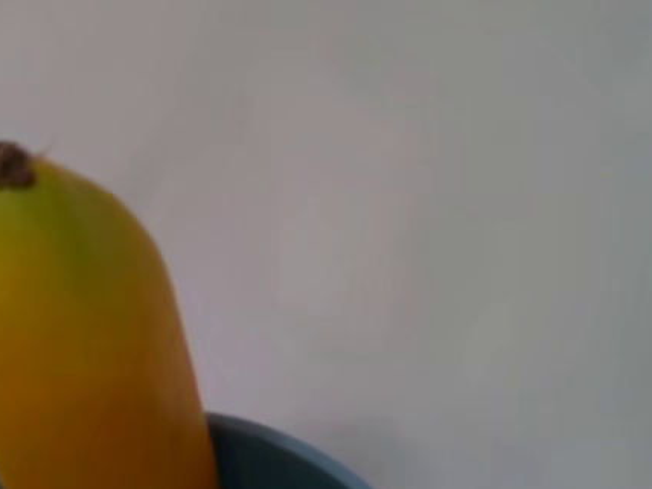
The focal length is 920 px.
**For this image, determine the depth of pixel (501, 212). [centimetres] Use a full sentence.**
The depth of pixel (501, 212) is 27.0 centimetres.

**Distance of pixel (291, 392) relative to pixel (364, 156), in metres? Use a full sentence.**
The distance from pixel (364, 156) to pixel (291, 392) is 0.080 metres.

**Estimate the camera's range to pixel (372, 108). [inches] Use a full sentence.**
Relative to the camera, pixel (372, 108) sits at a depth of 11.7 inches.

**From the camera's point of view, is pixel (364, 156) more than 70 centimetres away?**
No

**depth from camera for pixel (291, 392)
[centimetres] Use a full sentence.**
Relative to the camera, pixel (291, 392) sits at a depth of 25.5 centimetres.

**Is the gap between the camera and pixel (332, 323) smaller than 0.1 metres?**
No

